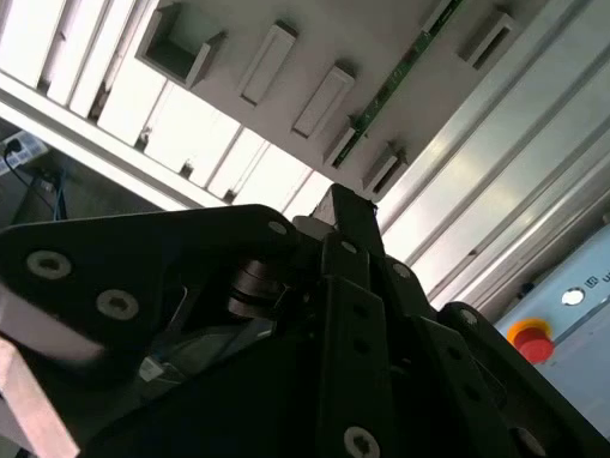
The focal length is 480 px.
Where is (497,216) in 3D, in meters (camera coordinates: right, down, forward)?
(0.158, -0.010, 0.386)

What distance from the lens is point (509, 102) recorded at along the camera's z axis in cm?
33.9

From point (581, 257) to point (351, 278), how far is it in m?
0.317

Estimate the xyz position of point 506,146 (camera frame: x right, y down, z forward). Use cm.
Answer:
(15.2, -6.2, 35.6)

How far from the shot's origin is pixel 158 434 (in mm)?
62

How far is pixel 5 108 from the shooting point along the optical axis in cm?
36.5

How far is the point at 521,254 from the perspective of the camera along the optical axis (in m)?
0.402

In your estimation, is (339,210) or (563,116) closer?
(339,210)

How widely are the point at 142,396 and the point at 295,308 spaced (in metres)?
0.046

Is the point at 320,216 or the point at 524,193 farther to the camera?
the point at 524,193

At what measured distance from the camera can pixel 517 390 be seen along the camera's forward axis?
0.104m

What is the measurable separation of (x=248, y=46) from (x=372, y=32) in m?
0.083

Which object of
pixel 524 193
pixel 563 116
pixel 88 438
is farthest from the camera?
pixel 524 193

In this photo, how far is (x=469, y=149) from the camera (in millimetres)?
359

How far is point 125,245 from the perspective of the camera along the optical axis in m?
0.088

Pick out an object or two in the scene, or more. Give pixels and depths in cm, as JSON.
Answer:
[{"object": "tray", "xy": [327, 6], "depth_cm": 31.0}, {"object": "ram", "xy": [402, 71], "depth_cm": 32.3}]

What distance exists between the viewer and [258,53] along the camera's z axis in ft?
1.042

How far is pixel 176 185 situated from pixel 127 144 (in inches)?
1.91
